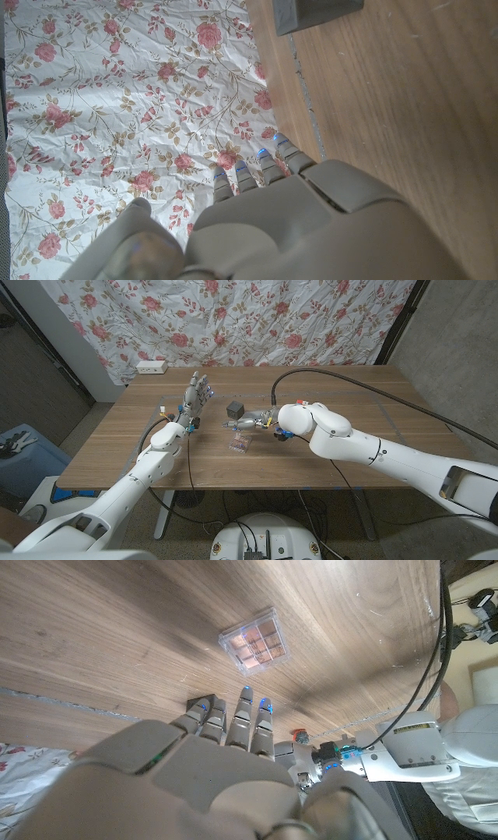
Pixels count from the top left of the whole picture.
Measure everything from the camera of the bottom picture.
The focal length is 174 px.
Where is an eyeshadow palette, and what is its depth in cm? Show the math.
Pixel: (253, 639)
Endpoints: (232, 657), (281, 631)
Span in the image = sqrt((281 - 232)**2 + (657 - 631)**2) = 55 px
Physical span ~ 6.8 cm
Distance from the camera = focal length * physical span / span in the image = 174 * 6.8 / 55 = 21.5 cm
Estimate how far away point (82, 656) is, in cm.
21.3
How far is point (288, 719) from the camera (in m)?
0.425
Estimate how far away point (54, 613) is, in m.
0.168
